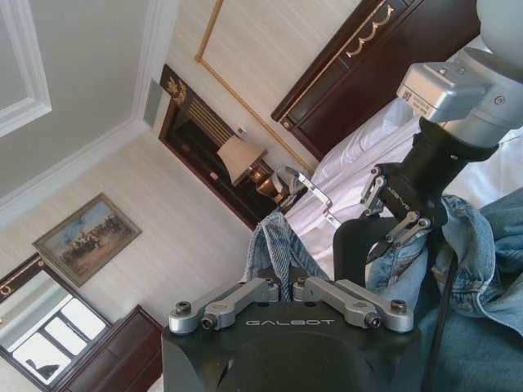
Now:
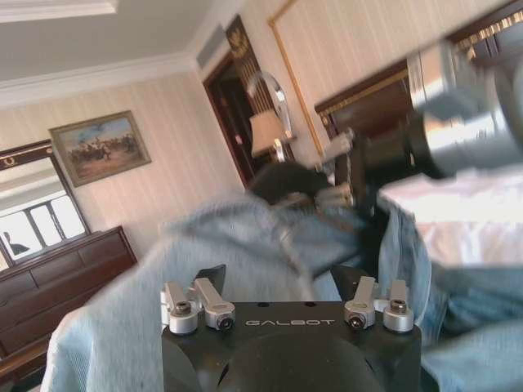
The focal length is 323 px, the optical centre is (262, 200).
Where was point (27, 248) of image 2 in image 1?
[56, 366]
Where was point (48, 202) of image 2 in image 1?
[59, 313]
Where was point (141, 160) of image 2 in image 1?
[132, 234]
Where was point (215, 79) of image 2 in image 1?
[168, 130]
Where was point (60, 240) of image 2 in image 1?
[85, 344]
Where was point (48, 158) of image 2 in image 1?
[42, 271]
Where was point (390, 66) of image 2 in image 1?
[322, 51]
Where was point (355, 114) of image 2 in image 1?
[310, 107]
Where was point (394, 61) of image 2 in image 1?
[324, 46]
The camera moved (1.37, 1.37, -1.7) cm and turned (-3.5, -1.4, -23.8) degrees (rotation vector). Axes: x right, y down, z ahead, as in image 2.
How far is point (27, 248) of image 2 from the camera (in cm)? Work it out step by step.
In image 1: (56, 366)
Lens distortion: small
Without the rotation = (56, 366) rotated by (3.5, 1.4, 23.8) degrees = (27, 249)
Shift in y = 249 - 248 = 1 px, too small to triangulate
Depth ≈ 296.5 cm
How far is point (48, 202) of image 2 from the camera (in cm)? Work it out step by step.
In image 1: (59, 313)
Lens distortion: small
Without the rotation = (59, 313) rotated by (3.5, 1.4, 23.8) degrees = (48, 204)
Shift in y = 204 - 202 = 2 px, too small to triangulate
Depth ≈ 309.2 cm
